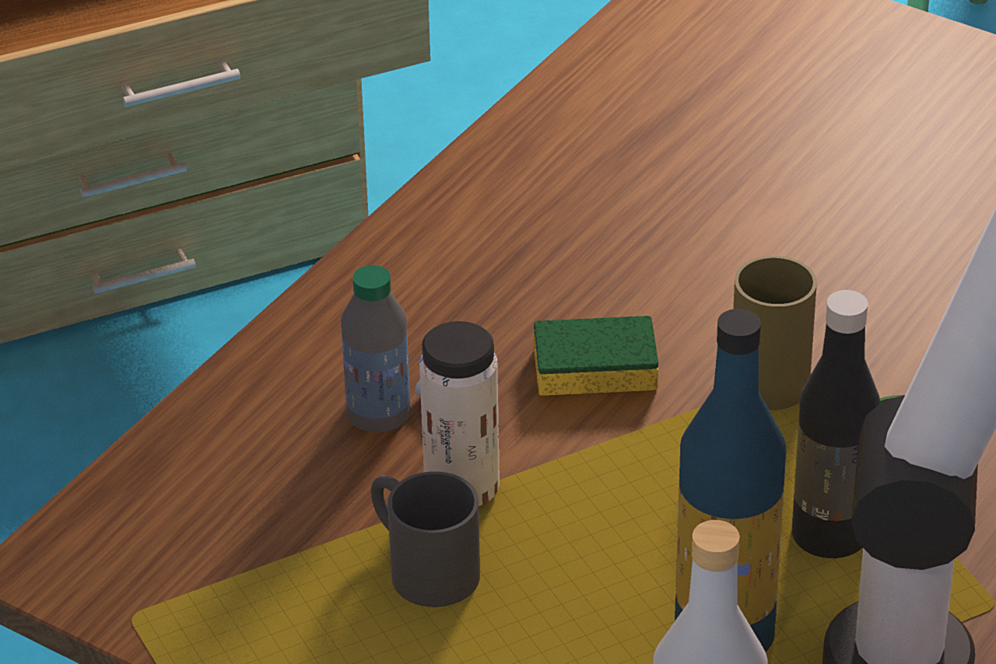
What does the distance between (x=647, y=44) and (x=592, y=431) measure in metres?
0.56

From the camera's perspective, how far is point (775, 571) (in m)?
2.23

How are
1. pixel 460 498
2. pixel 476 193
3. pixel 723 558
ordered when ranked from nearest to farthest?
1. pixel 723 558
2. pixel 460 498
3. pixel 476 193

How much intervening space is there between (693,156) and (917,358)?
33.6 centimetres

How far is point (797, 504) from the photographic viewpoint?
7.698 ft

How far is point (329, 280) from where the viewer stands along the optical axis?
103.77 inches

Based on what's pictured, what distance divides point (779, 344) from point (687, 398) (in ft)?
0.33

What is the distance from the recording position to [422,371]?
233.2 centimetres

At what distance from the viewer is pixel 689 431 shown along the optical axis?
2172mm

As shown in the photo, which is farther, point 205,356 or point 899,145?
point 205,356

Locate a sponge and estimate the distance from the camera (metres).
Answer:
(595, 355), 2.505 metres

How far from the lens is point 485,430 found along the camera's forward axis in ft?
7.73

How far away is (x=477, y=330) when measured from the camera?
2.34 m

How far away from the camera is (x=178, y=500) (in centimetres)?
242.0

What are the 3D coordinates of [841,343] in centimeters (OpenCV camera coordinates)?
(25.3, 0.8, 224.0)

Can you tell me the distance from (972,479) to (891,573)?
0.10 m

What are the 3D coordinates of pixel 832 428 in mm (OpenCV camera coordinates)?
(250, 72, 2273)

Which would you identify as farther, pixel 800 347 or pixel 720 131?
pixel 720 131
